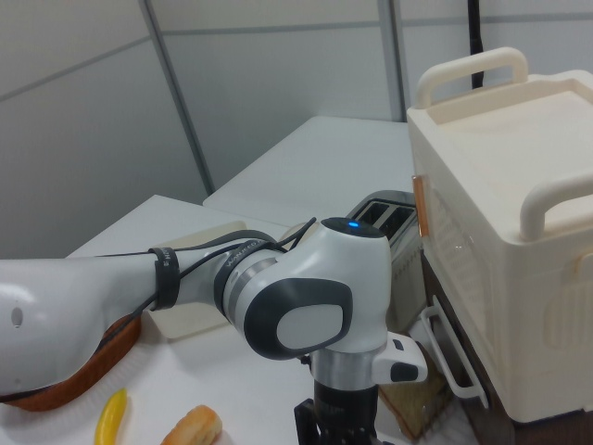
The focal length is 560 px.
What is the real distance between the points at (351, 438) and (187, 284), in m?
0.262
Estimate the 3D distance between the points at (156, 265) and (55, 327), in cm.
15.7
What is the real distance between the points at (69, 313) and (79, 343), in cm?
2.7
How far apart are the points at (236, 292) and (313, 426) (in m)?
0.261
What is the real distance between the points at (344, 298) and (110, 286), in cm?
22.2
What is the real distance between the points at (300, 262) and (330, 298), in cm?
4.6
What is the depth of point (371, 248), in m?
0.564
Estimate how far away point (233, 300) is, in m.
0.561
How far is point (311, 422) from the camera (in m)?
0.715
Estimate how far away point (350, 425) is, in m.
0.628
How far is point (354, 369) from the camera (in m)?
0.598
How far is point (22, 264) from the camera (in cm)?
45.7
